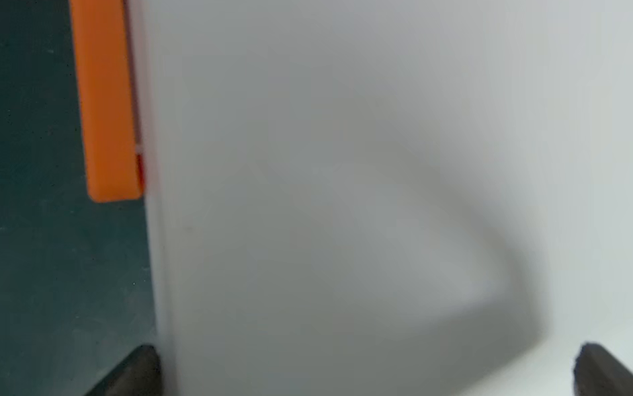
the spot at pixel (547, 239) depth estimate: 10.8 cm
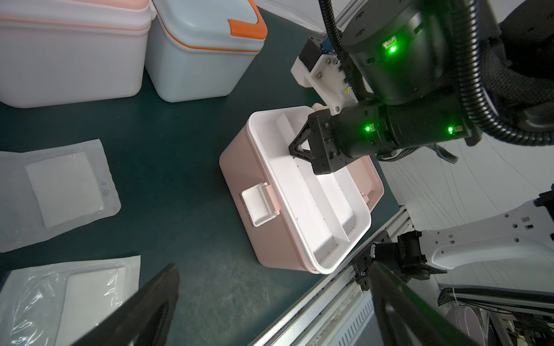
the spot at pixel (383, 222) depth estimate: 60.2 cm
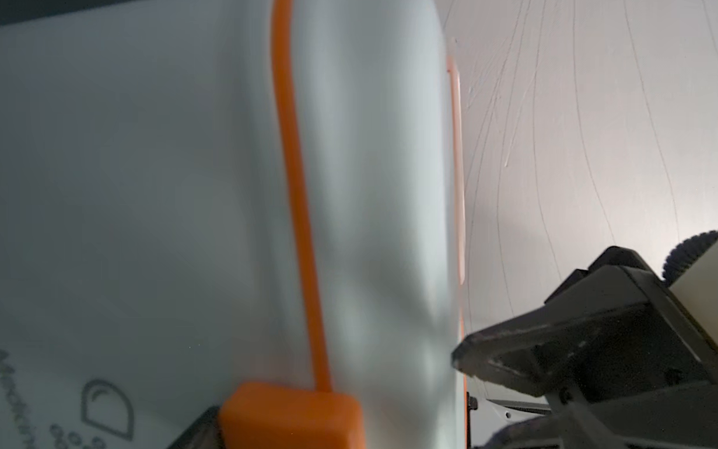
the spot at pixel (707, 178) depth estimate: 52.6 cm
